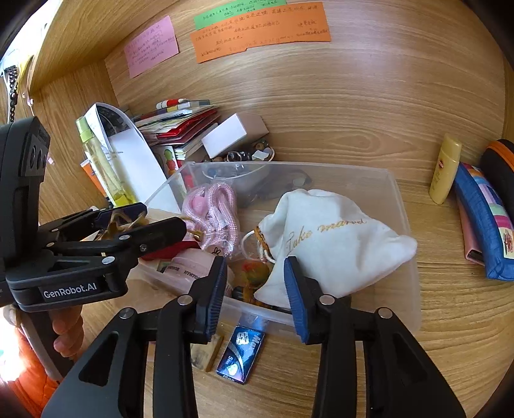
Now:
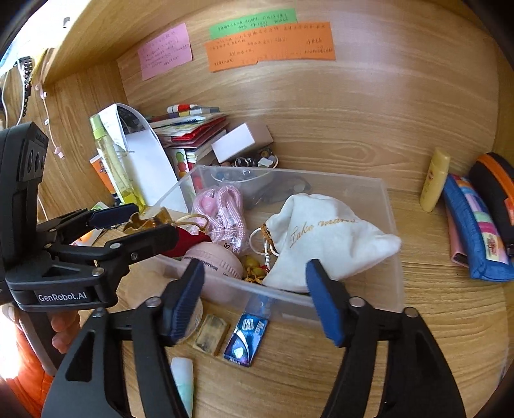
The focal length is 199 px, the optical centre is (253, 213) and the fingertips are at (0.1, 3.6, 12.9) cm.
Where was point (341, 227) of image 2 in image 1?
[346, 231]
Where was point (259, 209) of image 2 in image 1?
[255, 207]
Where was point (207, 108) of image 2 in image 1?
[196, 101]
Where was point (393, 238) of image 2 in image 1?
[408, 242]
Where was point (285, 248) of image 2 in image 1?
[281, 255]
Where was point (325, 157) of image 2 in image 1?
[326, 147]
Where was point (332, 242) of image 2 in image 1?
[336, 251]
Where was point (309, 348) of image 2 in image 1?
[310, 364]
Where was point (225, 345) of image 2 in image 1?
[218, 360]
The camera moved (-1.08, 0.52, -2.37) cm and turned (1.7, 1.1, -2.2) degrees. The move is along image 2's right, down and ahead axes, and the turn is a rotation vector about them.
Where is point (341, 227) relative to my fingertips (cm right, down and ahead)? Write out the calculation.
In image 1: (346, 231)
Lens distortion: small
With the camera's turn undone = (346, 231) rotated by (-1.7, -1.1, 2.2) degrees = (341, 240)
Shift in y = 240 − 227 = 13 px
Pixels from centre = 240 − 213 = 27 px
Depth = (focal length × move down − pixels from centre × move ahead) / shift = (199 × 0.52 − 27 × (-2.37)) / 13 = (103.48 − (-63.99)) / 13 = 167.47 / 13 = 12.9 cm
Right of the camera ≈ 6.0 cm
Down from the camera ≈ 0.9 cm
Offset = (right, down, depth) − fingertips = (6.0, 0.9, 12.9) − (0.1, 3.6, 12.9) = (5.9, -2.7, 0.0) cm
Is that point where the fingertips would close? no
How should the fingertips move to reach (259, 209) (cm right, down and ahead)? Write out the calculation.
In image 1: (255, 207)
Lens distortion: small
With the camera's turn undone = (255, 207) rotated by (-1.7, -1.1, 2.2) degrees = (251, 213)
Shift in x = 251 − 259 = -8 px, too small to triangulate
Depth by eye ≈ 28.4 cm
Right of the camera = (x − centre x) × depth / focal length = (259 − 253) × 28.4 / 199 = 0.9 cm
Down from the camera = (y − centre y) × depth / focal length = (209 − 213) × 28.4 / 199 = -0.6 cm
Offset = (right, down, depth) − fingertips = (0.9, -0.6, 28.4) − (0.1, 3.6, 12.9) = (0.8, -4.2, 15.5) cm
Is that point where the fingertips would close? no
